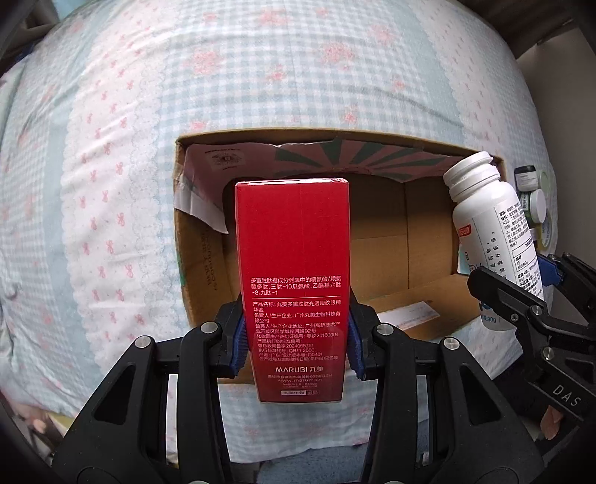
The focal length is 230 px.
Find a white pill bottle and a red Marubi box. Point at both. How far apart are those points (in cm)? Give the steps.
White pill bottle: pixel (489, 219), depth ≈ 9.3 cm
Red Marubi box: pixel (292, 226), depth ≈ 7.5 cm
Difference in the image plane ≈ 10.6 cm
Depth difference = 9.3 - 7.5 = 1.8 cm
Straight-line distance = √(difference in the image plane² + depth difference²) = √(10.6² + 1.8²) = 10.8 cm
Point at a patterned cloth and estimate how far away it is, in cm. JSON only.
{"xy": [313, 76], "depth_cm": 23.3}
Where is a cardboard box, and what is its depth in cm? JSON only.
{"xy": [404, 242], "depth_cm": 25.4}
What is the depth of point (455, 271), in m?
0.267
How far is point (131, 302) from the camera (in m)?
0.212
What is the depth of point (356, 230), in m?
0.244
